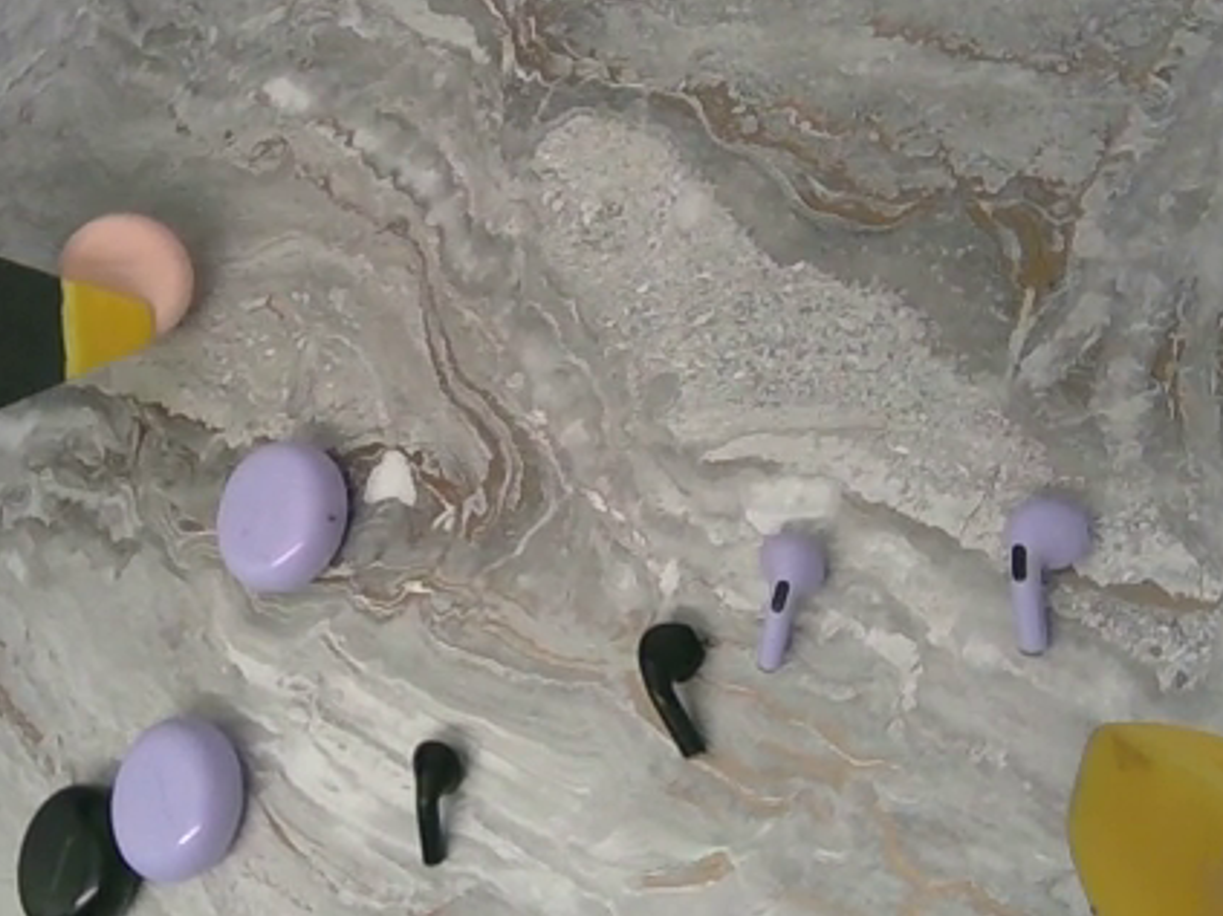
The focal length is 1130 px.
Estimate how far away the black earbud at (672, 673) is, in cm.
27.3
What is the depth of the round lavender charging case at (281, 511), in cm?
36.1
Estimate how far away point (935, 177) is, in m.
0.288
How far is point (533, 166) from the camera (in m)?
0.368
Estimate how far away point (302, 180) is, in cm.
43.4
